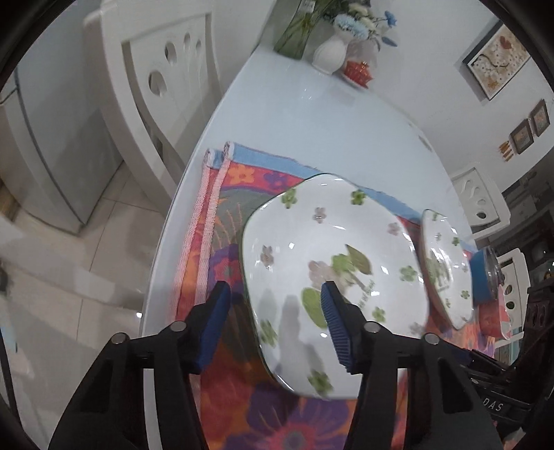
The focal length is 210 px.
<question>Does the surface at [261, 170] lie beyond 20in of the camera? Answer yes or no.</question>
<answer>no</answer>
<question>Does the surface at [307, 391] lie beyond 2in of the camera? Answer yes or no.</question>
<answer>yes</answer>
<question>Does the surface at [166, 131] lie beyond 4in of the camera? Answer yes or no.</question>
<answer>yes</answer>
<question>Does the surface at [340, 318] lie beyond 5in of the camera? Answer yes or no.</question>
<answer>no</answer>
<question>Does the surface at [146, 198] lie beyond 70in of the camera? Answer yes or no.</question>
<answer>no</answer>
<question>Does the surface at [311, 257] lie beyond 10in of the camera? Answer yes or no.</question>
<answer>no</answer>
